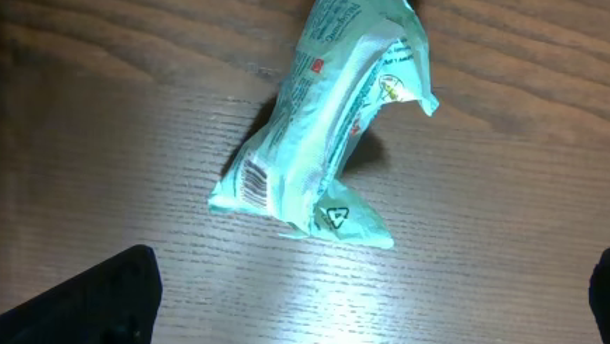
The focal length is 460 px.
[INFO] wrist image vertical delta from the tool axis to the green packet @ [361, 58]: Up by 0.016 m
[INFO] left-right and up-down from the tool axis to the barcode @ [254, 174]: Left by 0.046 m; down by 0.030 m
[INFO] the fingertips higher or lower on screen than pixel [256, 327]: Higher
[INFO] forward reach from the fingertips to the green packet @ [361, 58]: 0.089 m
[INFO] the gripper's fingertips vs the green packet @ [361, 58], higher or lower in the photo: Lower
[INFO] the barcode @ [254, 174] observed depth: 0.182 m
